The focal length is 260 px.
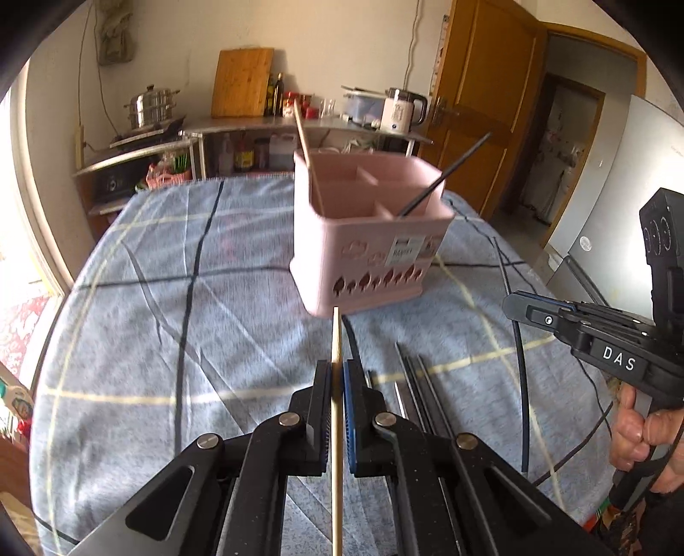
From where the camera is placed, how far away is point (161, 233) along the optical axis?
329mm

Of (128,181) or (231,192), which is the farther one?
(128,181)

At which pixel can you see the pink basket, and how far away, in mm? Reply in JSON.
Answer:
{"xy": [367, 239], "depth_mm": 218}

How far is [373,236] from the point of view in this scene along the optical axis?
0.715 ft

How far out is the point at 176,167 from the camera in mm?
936

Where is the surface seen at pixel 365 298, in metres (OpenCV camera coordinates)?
(0.028, -0.001, 0.279)

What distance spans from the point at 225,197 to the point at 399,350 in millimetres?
392

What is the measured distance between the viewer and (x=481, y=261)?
0.384 meters

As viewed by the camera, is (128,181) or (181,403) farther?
(128,181)

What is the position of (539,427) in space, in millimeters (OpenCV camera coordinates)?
(214, 136, 195)

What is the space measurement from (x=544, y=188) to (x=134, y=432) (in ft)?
13.630

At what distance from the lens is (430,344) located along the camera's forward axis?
0.259m

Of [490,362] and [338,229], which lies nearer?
[338,229]

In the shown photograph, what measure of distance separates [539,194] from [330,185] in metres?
3.872

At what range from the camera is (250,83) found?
998 millimetres

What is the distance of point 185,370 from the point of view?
19.9cm

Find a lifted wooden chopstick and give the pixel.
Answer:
(336, 337)

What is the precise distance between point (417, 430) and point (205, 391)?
183mm

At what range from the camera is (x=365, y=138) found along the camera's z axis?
1335 millimetres
